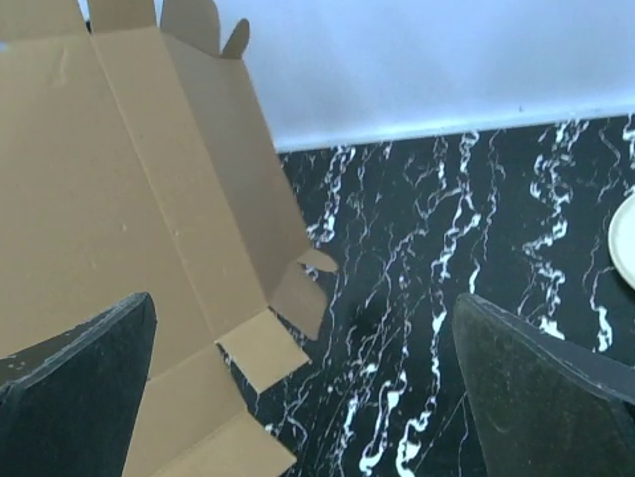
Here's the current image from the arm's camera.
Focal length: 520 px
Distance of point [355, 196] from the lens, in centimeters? 82.5 centimeters
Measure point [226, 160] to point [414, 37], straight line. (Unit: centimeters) 43.5 centimeters
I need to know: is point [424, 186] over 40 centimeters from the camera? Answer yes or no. yes
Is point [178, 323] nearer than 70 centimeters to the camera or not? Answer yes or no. yes
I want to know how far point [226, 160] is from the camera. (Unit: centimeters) 45.6 centimeters
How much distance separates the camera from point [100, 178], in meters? 0.373 meters
